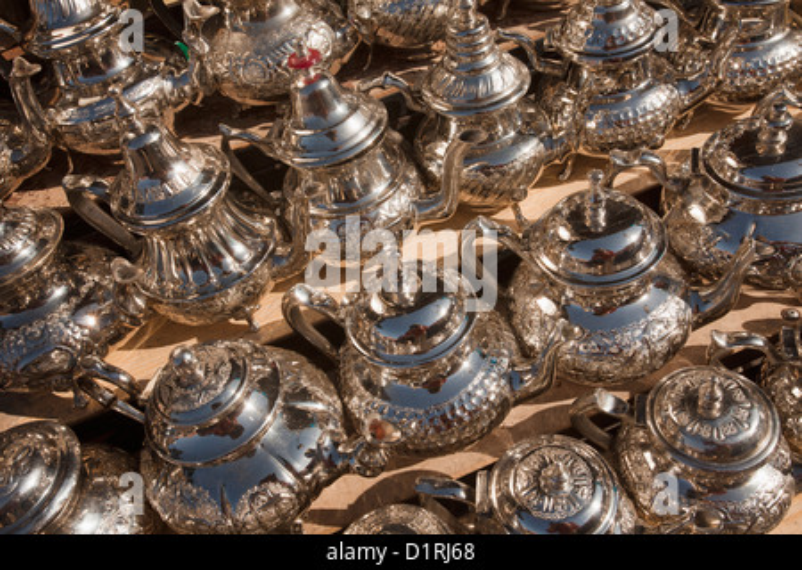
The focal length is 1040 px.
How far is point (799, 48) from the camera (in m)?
1.102
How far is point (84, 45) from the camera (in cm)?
101.0
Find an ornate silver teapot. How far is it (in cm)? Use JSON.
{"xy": [608, 282], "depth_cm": 86.1}
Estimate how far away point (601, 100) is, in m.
1.049
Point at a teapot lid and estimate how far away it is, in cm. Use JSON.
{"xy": [713, 419], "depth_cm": 82.0}
